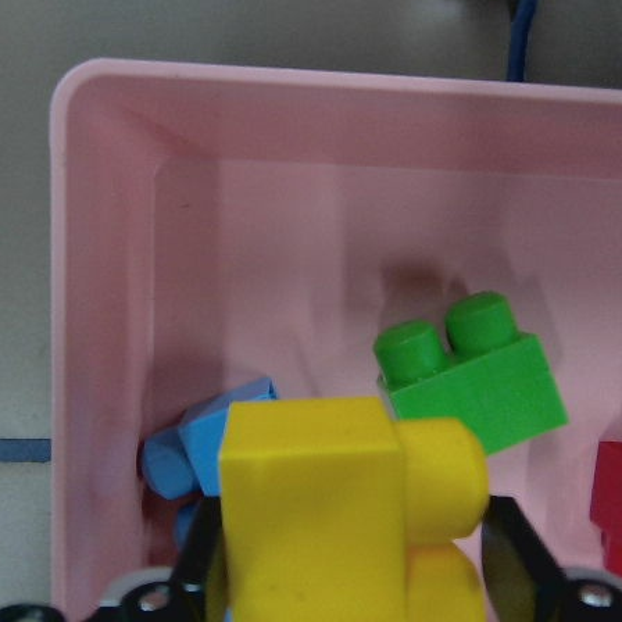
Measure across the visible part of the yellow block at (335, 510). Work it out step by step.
True span ≈ 4.0 cm
Edges: (222, 512), (402, 509)
Apparent span = √((402 - 222)² + (512 - 509)²) = 180 px
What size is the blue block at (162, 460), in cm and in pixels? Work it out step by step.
True span ≈ 2.5 cm
Edges: (153, 435), (177, 496)
Apparent span = √((177 - 153)² + (496 - 435)²) = 66 px
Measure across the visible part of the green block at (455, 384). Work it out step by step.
True span ≈ 6.2 cm
Edges: (395, 409), (542, 350)
Apparent span = √((542 - 395)² + (409 - 350)²) = 158 px
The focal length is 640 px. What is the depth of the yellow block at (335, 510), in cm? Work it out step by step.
Distance = focal length · true span / apparent span = 640 · 4.0 / 180 = 14.2 cm
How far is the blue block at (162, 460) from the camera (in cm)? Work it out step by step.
Distance = focal length · true span / apparent span = 640 · 2.5 / 66 = 24.2 cm
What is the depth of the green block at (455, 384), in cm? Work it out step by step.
Distance = focal length · true span / apparent span = 640 · 6.2 / 158 = 25.1 cm
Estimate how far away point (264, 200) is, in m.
0.272
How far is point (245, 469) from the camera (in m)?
0.141
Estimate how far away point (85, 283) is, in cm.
18.7
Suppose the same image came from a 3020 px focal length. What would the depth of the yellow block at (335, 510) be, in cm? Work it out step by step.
Distance = focal length · true span / apparent span = 3020 · 4.0 / 180 = 67.1 cm
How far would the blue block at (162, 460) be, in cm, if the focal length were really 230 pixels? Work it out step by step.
Distance = focal length · true span / apparent span = 230 · 2.5 / 66 = 8.7 cm
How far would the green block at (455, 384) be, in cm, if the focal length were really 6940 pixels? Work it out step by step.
Distance = focal length · true span / apparent span = 6940 · 6.2 / 158 = 272.3 cm
